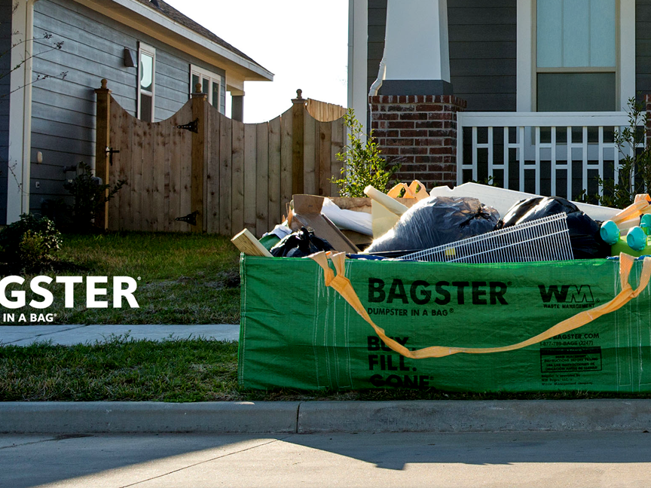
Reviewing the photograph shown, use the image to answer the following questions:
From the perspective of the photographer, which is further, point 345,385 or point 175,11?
point 175,11

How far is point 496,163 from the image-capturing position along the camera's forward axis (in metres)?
10.7

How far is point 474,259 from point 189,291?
4.13 m

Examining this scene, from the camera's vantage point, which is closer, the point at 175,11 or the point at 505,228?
the point at 505,228

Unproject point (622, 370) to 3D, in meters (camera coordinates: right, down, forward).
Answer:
(1.65, 0.70, 4.98)

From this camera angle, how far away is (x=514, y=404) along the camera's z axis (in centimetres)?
491

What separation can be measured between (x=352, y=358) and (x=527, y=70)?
7.04 m

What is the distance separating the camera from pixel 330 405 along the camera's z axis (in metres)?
4.97

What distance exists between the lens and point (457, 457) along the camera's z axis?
4.34 metres

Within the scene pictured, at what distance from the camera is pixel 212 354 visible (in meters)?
6.22

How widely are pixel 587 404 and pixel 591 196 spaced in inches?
221

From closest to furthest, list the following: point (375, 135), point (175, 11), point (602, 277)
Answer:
point (602, 277)
point (375, 135)
point (175, 11)

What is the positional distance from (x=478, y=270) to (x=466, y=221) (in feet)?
2.78

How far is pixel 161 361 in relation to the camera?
5.99 meters

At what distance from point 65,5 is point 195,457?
40.6ft

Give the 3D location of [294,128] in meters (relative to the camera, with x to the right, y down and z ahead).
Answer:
(-0.48, -1.81, 14.08)

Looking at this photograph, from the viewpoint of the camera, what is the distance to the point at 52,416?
5.06 m

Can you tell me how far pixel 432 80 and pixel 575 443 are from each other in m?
5.86

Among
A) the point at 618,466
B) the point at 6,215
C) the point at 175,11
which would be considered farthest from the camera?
the point at 175,11

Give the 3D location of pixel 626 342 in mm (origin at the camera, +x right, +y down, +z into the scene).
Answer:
(1665, 544, 4947)

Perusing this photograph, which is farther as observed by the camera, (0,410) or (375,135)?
(375,135)

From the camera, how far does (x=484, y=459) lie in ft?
14.1

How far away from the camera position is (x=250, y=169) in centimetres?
1447
